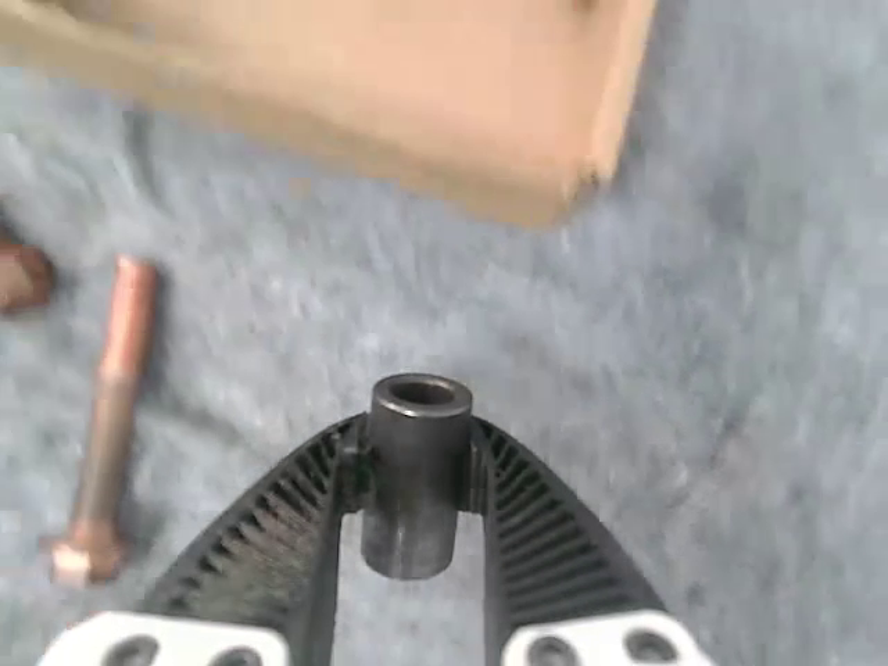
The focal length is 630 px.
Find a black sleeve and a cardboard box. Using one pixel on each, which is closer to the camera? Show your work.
Black sleeve: at (414, 479), depth ≈ 11.4 cm
Cardboard box: at (348, 97), depth ≈ 17.4 cm
Depths: 11.4 < 17.4
Closer: black sleeve
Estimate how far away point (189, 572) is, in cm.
8.4
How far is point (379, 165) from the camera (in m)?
0.154
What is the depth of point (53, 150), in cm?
16.8
